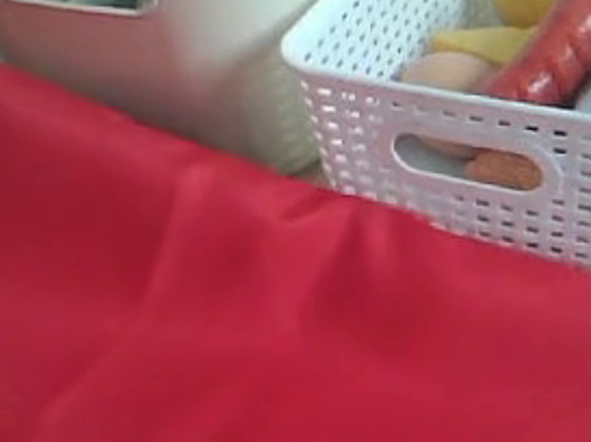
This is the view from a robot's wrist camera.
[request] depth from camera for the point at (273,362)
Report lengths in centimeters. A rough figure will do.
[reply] about 38 cm
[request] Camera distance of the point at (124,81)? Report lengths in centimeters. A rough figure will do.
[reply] about 43 cm
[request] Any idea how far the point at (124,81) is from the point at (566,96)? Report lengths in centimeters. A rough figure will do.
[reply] about 17 cm
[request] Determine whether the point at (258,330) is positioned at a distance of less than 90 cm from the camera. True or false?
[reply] true
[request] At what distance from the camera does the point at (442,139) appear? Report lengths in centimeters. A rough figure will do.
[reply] about 36 cm
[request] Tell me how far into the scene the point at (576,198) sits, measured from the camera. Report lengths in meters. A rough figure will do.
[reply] about 0.35 m
